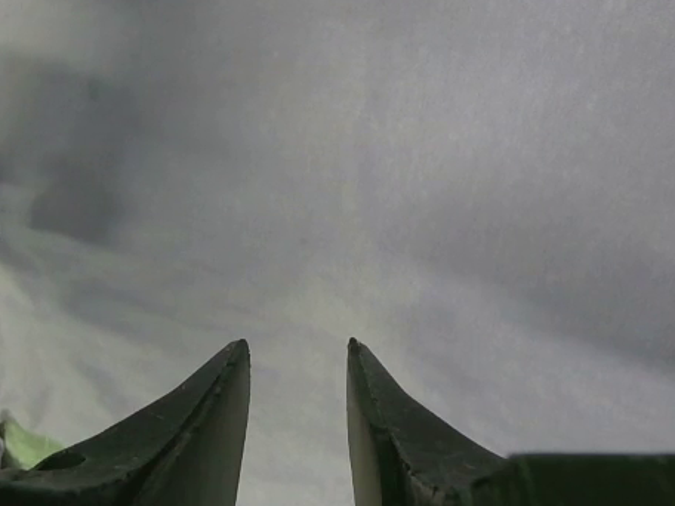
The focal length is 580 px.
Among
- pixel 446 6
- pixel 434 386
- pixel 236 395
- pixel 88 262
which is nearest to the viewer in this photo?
pixel 236 395

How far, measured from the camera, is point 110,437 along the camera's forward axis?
3.34 inches

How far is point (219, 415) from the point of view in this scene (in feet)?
0.355

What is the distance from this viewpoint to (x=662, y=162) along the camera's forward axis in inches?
6.21

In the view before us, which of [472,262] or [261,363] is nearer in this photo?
[472,262]

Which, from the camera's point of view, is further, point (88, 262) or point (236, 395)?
point (88, 262)

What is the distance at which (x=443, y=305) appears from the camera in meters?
0.196

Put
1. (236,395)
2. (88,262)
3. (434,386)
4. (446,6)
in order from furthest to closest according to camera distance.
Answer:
1. (88,262)
2. (434,386)
3. (446,6)
4. (236,395)

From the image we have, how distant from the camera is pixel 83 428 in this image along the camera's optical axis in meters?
0.304

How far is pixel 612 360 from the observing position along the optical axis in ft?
0.585

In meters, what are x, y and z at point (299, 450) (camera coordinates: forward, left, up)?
(0.243, 0.016, -0.084)

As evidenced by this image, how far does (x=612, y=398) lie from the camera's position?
0.182 meters

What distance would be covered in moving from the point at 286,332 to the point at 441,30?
121mm

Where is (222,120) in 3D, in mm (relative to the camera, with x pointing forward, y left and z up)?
(209, 41, 47)

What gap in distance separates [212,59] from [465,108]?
89 millimetres

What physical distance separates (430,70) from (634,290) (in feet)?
0.287

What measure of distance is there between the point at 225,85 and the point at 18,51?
0.102 m

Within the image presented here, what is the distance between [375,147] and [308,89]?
29 mm

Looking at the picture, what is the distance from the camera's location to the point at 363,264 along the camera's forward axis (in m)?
0.204

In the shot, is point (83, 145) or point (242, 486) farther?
point (242, 486)

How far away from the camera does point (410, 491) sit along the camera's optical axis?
56 mm

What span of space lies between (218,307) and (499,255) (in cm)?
11.5

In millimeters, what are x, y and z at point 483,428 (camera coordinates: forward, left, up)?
(203, -51, -62)
